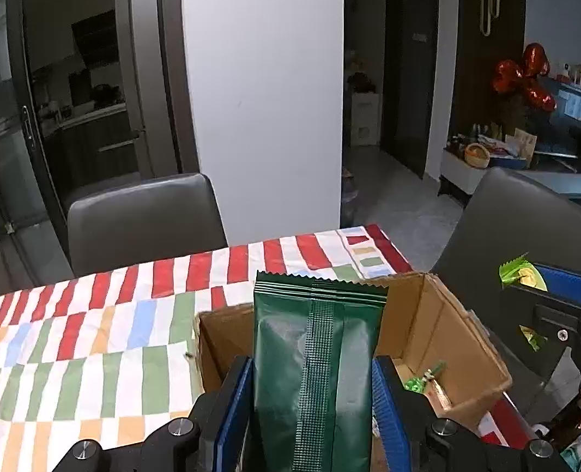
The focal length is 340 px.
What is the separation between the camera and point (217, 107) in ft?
3.850

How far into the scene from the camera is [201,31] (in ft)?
3.305

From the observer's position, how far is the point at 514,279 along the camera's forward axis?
123 millimetres

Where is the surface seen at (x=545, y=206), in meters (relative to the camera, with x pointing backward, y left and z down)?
(-0.551, -0.526, -0.080)

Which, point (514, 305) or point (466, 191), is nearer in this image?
point (514, 305)

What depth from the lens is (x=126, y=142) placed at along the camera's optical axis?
9.431 feet

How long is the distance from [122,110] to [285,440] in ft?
10.825

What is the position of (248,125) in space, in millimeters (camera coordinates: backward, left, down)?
(-1235, 162, -426)

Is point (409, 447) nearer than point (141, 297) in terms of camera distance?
Yes

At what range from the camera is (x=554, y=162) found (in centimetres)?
218.5

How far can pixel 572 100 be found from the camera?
1.984 m

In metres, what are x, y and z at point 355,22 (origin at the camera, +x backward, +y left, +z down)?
(-3.157, -0.664, -2.426)

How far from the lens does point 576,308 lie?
0.295ft

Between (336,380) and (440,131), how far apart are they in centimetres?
260.7

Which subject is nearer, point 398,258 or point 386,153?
point 398,258

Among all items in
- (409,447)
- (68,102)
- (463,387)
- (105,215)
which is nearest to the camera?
(409,447)

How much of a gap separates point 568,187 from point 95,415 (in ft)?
10.601

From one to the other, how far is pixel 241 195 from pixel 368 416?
1327mm

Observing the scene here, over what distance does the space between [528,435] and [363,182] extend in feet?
8.092

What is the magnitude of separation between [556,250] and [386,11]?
311.4 centimetres

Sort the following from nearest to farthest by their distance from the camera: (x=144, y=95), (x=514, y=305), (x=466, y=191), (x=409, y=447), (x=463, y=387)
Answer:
(x=409, y=447) < (x=514, y=305) < (x=463, y=387) < (x=144, y=95) < (x=466, y=191)

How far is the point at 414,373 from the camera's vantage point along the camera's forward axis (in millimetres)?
355

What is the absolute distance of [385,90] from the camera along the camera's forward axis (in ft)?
10.141
